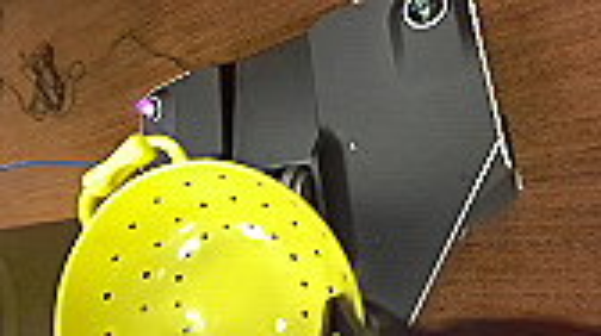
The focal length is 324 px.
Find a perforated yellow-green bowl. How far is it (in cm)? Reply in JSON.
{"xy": [205, 255], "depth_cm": 15.7}
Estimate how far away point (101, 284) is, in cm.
14.0
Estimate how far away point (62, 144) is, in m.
1.28
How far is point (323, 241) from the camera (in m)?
0.14
